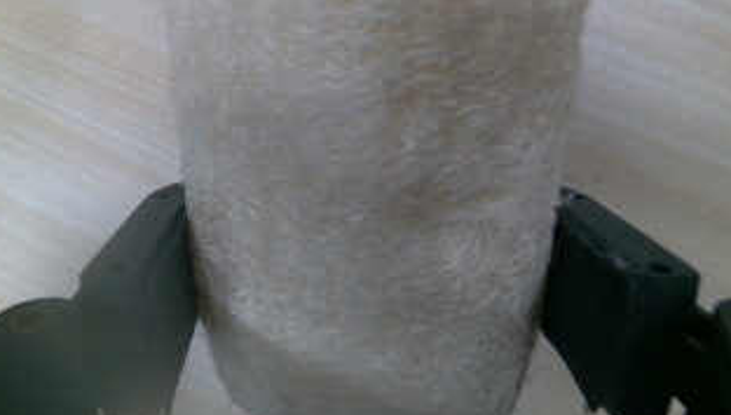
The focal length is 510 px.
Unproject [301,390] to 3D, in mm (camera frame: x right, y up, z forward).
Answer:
(-10, -28, 78)

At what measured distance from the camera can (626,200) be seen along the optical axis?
0.409 ft

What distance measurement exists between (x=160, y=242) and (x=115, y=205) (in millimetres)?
73

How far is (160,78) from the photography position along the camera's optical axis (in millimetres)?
125

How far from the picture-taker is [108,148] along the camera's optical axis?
133 mm

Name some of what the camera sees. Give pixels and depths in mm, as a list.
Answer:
- fuzzy beige roll (378, 169): 63 mm

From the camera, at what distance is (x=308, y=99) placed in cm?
6.0

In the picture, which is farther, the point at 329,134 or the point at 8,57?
the point at 8,57

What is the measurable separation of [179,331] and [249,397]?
0.051ft

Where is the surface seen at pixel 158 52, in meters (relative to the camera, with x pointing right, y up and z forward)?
(-0.053, 0.039, 0.123)

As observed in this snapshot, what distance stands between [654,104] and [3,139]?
0.168m

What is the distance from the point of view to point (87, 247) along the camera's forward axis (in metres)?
0.143

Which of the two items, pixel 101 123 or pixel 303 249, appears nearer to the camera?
pixel 303 249

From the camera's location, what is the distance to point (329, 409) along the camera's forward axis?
79 mm

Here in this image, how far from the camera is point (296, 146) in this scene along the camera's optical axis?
0.205 ft

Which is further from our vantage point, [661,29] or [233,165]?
[661,29]

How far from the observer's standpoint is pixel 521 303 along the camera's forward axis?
0.253ft

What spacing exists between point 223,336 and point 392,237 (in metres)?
0.034
